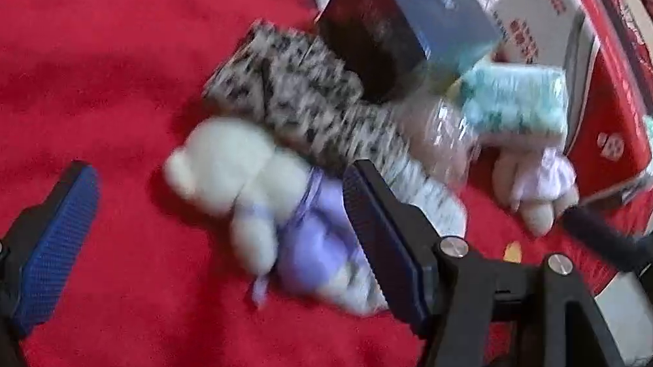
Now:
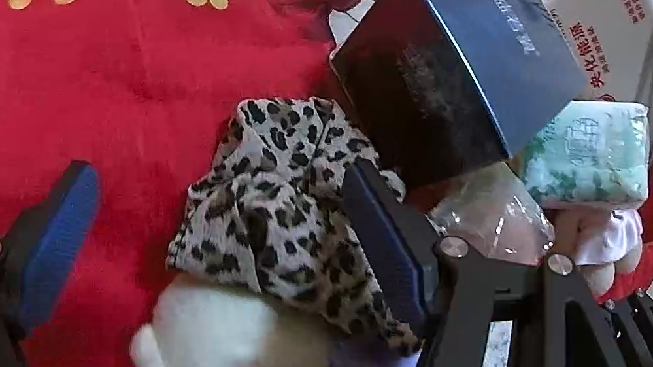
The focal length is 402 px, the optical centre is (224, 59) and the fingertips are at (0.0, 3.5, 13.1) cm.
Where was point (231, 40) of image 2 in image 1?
out of view
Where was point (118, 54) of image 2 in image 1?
out of view
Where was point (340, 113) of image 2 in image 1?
[320, 41]
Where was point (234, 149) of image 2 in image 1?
[248, 47]
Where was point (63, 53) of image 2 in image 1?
out of view
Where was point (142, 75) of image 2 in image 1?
[190, 2]
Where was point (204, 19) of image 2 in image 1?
out of view
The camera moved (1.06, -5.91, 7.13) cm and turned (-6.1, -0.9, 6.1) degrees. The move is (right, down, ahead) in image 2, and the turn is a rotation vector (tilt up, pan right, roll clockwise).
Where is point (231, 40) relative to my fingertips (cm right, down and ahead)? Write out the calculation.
Same point in image 1: out of view, so can't triangulate
Estimated depth ≈ 16.1 cm
Right of the camera = (x − centre x) × depth / focal length = (231 − 224) × 16.1 / 402 = 0.3 cm
Down from the camera = (y − centre y) × depth / focal length = (40 − 59) × 16.1 / 402 = -0.8 cm
Offset = (right, down, depth) − fingertips = (0.3, -0.8, 16.1) − (0.0, 3.5, 13.1) = (0.3, -4.3, 3.0) cm
Would the fingertips close on that exact spot? no
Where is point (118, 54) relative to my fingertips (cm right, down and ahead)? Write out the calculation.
Same point in image 1: out of view, so can't triangulate
Estimated depth ≈ 14.8 cm
Right of the camera = (x − centre x) × depth / focal length = (118 − 224) × 14.8 / 402 = -3.9 cm
Down from the camera = (y − centre y) × depth / focal length = (54 − 59) × 14.8 / 402 = -0.2 cm
Offset = (right, down, depth) − fingertips = (-3.9, -0.2, 14.8) − (0.0, 3.5, 13.1) = (-3.9, -3.7, 1.7) cm
Would the fingertips close on that exact spot? no
